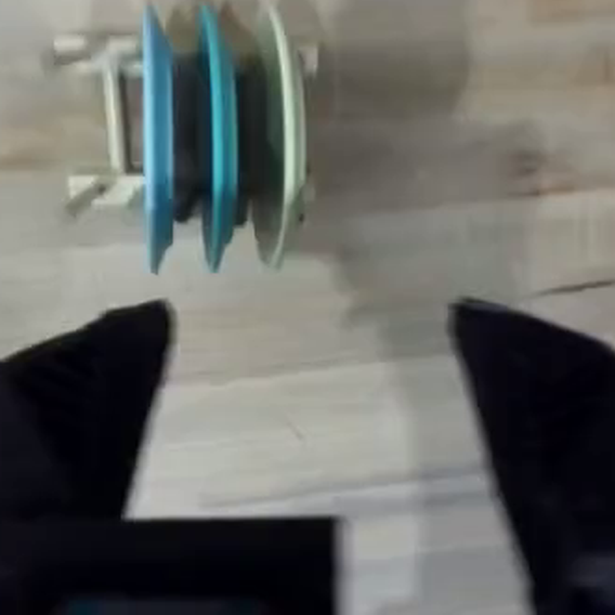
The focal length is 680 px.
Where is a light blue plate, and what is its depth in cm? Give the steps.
Location: (157, 47)
Endpoints: (157, 17), (160, 264)
Span in the image = sqrt((160 - 157)**2 + (264 - 17)**2) = 247 px
Real span ~ 9.8 cm
Distance = focal length * real span / span in the image = 680 * 9.8 / 247 = 27.0 cm
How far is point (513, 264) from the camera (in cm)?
39.1
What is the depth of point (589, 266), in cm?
39.4
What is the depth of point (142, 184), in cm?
34.9
